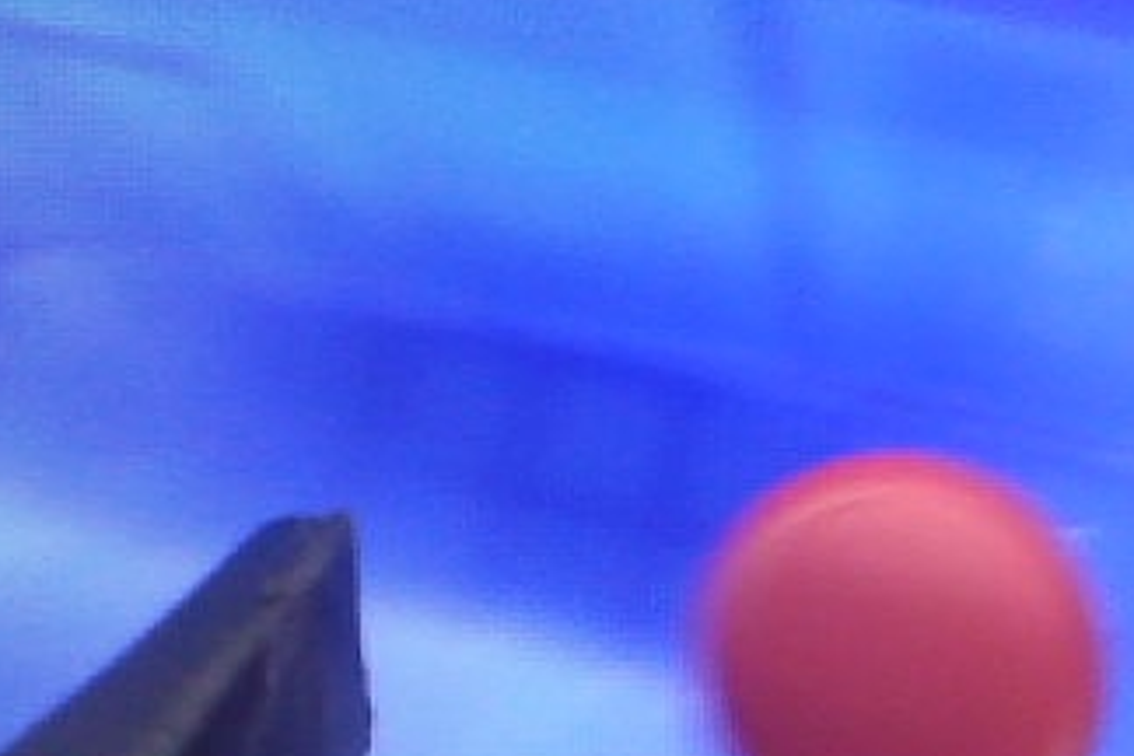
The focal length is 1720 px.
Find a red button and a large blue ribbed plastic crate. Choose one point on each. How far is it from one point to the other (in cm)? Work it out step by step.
Red button: at (901, 631), depth ≈ 17.4 cm
Large blue ribbed plastic crate: at (488, 1), depth ≈ 17.1 cm
Offset in the image plane ≈ 7.6 cm
Depth offset = 17.4 - 17.1 = 0.3 cm
Total distance = √(offset in the image plane² + depth offset²) = √(7.6² + 0.3²) = 7.6 cm
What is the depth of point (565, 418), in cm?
26.2
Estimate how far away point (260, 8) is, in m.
0.187
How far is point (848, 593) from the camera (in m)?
0.176
